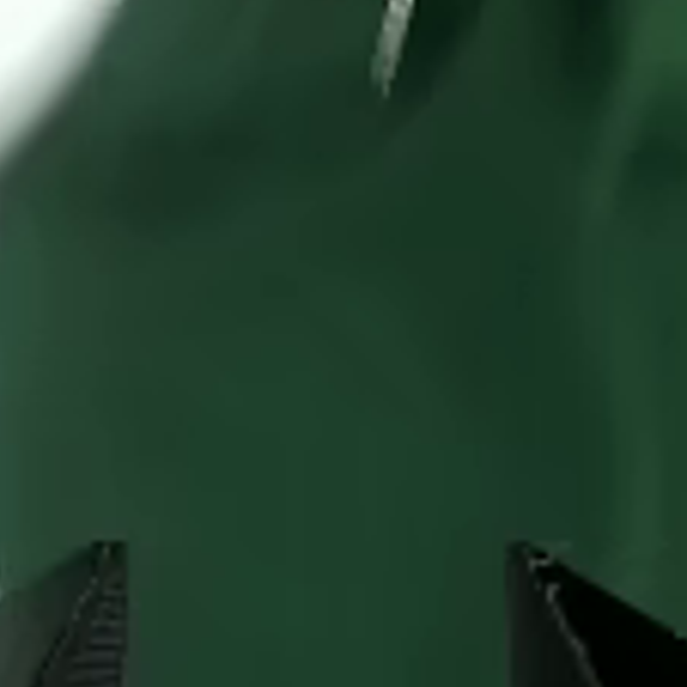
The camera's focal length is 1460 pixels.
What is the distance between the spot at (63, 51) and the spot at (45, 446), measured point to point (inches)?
2.9
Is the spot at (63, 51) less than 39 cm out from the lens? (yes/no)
Yes.
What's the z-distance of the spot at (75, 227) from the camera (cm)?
26.6
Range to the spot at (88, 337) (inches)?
10.7
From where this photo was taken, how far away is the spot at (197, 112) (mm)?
269
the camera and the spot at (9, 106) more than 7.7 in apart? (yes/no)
Yes.
